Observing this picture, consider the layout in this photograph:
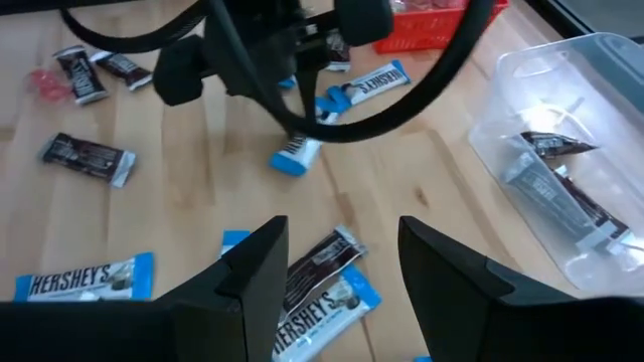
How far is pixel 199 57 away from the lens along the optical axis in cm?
24.9

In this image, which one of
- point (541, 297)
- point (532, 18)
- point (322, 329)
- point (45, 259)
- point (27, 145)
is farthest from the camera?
point (532, 18)

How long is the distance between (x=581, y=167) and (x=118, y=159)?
423 millimetres

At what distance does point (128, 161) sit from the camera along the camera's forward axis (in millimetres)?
286

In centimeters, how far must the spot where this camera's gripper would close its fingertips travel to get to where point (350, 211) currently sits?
16.7

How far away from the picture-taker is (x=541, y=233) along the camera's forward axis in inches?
10.55

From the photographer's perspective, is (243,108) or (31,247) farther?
(243,108)

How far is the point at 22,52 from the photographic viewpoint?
1.207ft

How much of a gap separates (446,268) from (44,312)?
0.229 feet

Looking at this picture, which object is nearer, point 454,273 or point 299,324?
point 454,273

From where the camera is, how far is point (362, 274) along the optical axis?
0.812 feet

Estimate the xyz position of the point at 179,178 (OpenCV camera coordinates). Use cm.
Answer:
(-12.4, 0.0, 28.7)

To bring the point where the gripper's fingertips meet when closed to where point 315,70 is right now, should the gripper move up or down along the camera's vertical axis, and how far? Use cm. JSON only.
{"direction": "up", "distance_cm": 10.2}

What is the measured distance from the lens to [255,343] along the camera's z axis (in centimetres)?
7.0

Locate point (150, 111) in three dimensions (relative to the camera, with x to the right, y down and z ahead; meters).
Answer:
(-0.171, -0.068, 0.327)

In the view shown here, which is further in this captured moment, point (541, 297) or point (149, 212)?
point (149, 212)

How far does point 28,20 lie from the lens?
0.40 metres

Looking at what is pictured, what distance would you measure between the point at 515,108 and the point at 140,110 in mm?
389

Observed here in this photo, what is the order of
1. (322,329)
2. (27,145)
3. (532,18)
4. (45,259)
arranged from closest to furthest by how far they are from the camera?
(322,329), (45,259), (27,145), (532,18)

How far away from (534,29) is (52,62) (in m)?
0.58

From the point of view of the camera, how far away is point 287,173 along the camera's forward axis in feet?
0.96

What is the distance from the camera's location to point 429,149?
31.2 cm

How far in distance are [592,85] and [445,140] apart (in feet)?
0.66

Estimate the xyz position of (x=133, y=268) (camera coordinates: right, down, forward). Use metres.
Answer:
(-0.137, 0.066, 0.238)

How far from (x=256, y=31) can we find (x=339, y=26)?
70 mm

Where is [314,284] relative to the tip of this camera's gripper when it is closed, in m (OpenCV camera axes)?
(-0.015, 0.056, 0.123)

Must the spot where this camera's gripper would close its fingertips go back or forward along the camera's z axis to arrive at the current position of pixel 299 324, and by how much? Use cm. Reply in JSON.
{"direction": "forward", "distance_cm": 11.0}
